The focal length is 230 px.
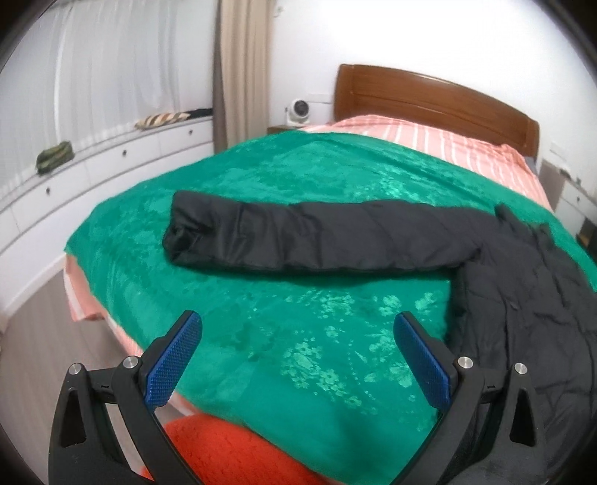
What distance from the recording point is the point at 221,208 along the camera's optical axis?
0.874ft

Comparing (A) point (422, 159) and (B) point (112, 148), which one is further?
(B) point (112, 148)

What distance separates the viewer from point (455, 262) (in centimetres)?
22.1

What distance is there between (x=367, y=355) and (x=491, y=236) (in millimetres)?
282

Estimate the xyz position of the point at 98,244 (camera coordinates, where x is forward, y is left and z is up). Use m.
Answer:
(0.258, 0.298, 0.001)

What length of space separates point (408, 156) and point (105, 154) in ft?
5.344

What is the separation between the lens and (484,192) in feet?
1.901

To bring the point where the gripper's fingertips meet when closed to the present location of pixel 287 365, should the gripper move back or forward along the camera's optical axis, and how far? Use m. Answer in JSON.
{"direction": "forward", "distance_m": 0.029}

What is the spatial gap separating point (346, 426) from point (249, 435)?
6.8cm

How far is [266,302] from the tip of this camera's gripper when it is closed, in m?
0.083

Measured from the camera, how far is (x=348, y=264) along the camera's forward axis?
8.93 inches

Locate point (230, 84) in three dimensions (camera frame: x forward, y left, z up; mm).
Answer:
(1477, 513, 1289)

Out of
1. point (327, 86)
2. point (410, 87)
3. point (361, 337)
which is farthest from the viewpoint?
point (327, 86)

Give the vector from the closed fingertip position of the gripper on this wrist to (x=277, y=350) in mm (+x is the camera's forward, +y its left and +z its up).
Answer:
(39, 13, -48)

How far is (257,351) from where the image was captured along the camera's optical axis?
167 mm

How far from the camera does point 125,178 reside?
1.183 m

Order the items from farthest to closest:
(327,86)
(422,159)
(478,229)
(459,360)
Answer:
(327,86) → (422,159) → (478,229) → (459,360)

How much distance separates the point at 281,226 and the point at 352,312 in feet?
0.419

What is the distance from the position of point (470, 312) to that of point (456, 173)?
78.3 cm

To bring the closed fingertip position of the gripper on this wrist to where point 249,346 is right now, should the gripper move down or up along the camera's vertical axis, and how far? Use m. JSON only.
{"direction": "down", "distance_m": 0.047}

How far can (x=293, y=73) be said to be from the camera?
172.1 cm

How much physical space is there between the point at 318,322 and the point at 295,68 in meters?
2.271

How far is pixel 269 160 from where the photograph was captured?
1.796 feet

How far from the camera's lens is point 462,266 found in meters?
0.217

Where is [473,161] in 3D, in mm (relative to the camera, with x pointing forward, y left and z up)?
(997, -1065, 497)

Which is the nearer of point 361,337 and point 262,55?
point 361,337

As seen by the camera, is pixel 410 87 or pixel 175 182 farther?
pixel 410 87
